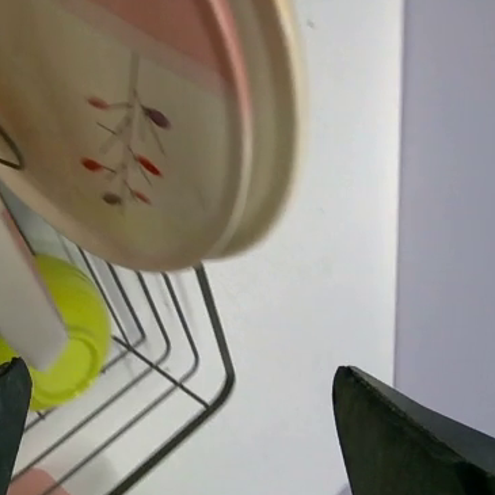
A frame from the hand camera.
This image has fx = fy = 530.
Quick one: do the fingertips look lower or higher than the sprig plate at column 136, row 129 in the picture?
Lower.
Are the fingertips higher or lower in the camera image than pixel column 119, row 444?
Higher.
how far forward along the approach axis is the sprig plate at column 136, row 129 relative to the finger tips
11.8 cm.
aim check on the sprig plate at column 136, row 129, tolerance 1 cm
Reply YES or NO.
NO.
